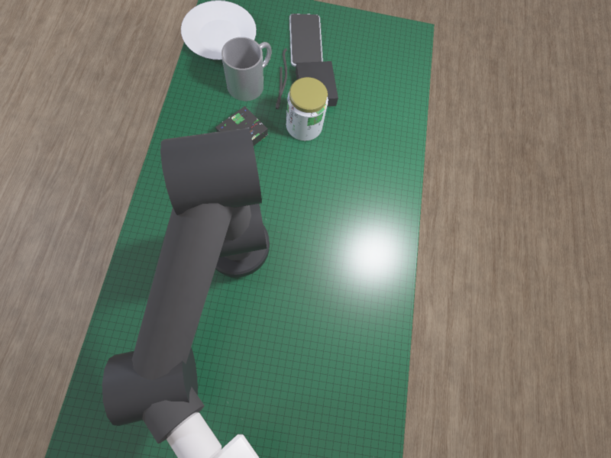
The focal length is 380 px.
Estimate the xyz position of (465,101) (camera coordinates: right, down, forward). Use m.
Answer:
(0.802, -0.641, 1.883)

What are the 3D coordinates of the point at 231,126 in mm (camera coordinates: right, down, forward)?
(-152, -211, 773)

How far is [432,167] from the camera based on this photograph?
1.754m

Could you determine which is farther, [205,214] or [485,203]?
[485,203]

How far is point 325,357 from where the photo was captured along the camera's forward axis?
26.66 inches

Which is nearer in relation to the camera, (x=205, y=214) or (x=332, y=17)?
(x=205, y=214)

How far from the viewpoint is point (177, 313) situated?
0.461m

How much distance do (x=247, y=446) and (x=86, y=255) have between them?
4.268 ft

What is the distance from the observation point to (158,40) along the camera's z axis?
1843 millimetres

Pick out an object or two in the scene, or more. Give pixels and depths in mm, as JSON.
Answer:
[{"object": "jar", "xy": [306, 108], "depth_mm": 700}, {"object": "mug", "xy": [244, 58], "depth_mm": 808}, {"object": "phone", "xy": [305, 38], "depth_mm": 879}]

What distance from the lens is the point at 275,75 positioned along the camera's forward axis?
85.1cm

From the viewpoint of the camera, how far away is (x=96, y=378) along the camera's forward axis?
63.7cm

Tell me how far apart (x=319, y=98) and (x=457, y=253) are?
3.863 ft

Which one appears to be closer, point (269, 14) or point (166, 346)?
point (166, 346)

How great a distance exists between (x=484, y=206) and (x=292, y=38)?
1.240 meters

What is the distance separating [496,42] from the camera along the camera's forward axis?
201.6cm

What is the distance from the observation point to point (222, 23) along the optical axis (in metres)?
0.878

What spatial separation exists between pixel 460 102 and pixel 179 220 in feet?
5.979
